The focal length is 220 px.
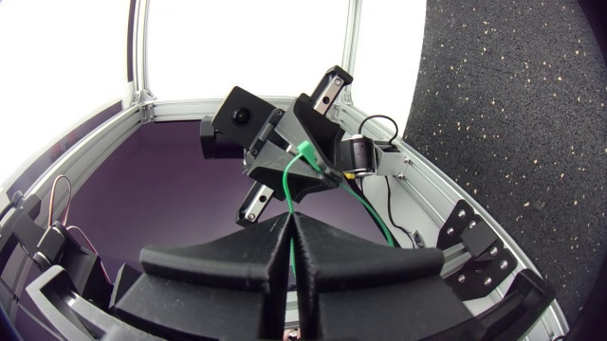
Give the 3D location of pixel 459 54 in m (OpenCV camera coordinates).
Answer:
(0.296, -0.190, 0.268)

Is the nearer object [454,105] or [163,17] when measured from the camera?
[454,105]

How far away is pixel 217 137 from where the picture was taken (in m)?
0.237

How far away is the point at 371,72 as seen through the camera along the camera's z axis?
60.2cm

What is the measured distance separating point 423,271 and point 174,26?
0.837 meters

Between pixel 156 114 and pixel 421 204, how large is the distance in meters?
0.837

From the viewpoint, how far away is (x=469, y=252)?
19.5 cm

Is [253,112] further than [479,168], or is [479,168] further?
[479,168]

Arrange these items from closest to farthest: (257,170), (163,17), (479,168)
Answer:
(257,170)
(479,168)
(163,17)

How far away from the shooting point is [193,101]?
0.667 m

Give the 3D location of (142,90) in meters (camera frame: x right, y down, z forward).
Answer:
(-0.539, -0.246, 0.599)

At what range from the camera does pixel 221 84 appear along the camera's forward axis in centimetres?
69.8

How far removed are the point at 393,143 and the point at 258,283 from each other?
1.599 ft

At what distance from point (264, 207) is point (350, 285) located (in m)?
0.154

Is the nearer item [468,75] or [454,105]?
[468,75]

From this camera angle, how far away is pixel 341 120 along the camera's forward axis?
29.43 inches

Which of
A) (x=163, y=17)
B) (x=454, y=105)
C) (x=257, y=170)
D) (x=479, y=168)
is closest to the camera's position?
(x=257, y=170)

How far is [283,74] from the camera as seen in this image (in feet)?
2.374

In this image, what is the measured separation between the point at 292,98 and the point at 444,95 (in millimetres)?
518

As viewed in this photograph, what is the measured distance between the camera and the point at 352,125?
0.675 metres

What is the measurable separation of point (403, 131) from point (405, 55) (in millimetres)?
192

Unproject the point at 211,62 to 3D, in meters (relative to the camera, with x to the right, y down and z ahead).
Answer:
(-0.288, -0.337, 0.651)

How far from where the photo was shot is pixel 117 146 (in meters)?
0.477
